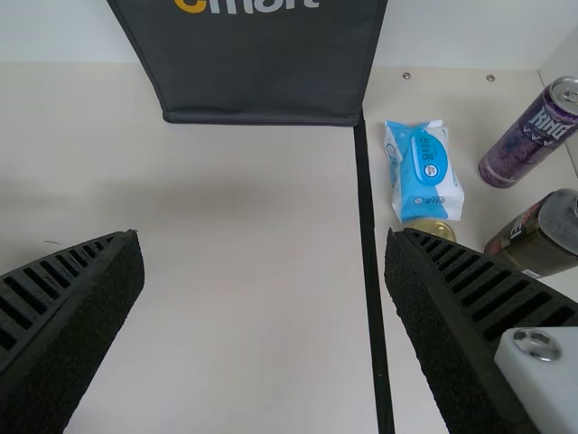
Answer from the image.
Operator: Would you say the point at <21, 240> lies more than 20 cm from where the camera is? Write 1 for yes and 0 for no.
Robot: 1
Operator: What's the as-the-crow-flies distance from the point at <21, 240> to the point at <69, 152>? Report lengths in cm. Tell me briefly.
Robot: Straight-line distance, the point at <21, 240> to the point at <69, 152>: 14.0 cm.
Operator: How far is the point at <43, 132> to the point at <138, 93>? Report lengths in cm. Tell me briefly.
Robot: A string stretched from the point at <43, 132> to the point at <138, 93> would measure 15.1 cm.
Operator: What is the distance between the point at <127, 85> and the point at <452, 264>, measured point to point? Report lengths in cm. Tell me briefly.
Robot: Measured in 3D, the distance from the point at <127, 85> to the point at <452, 264> is 61.1 cm.
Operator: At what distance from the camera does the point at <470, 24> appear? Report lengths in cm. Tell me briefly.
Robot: The depth of the point at <470, 24> is 52.8 cm.
